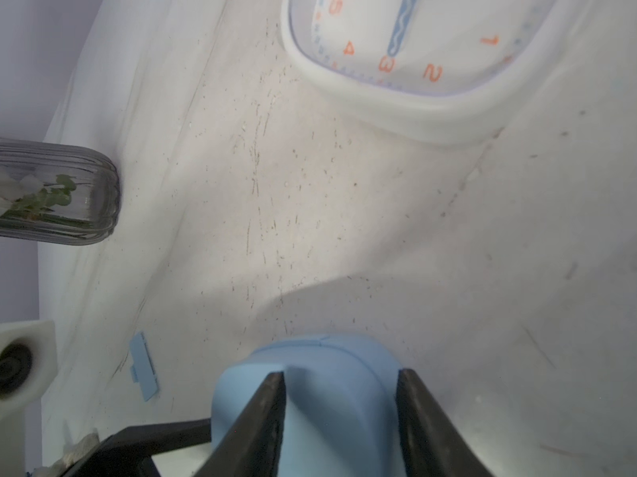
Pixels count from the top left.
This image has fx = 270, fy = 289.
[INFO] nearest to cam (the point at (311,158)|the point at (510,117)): the point at (510,117)
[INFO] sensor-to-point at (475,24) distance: 7.4 cm
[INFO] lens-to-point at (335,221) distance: 13.7 cm
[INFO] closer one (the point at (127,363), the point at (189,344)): the point at (189,344)
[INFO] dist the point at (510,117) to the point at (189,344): 24.2 cm
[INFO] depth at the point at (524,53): 6.0 cm
